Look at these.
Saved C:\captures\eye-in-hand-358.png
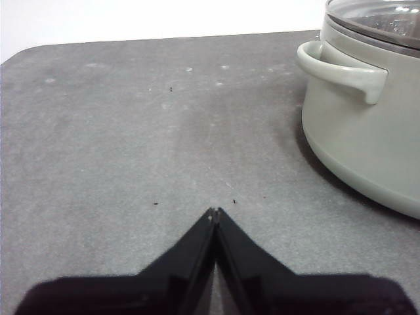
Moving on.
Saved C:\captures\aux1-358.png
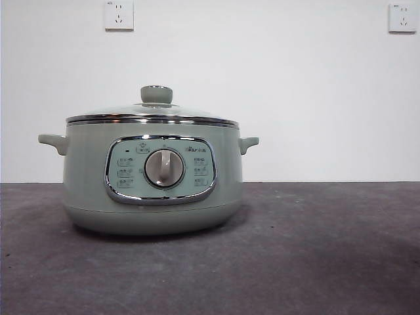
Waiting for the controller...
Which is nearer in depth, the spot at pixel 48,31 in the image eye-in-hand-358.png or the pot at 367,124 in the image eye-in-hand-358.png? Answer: pot at 367,124 in the image eye-in-hand-358.png
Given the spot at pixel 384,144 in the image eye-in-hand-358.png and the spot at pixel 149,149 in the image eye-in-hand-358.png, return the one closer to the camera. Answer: spot at pixel 384,144 in the image eye-in-hand-358.png
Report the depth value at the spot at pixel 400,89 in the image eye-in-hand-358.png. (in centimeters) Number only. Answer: 19
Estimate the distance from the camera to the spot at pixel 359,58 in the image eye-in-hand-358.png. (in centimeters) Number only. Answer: 21
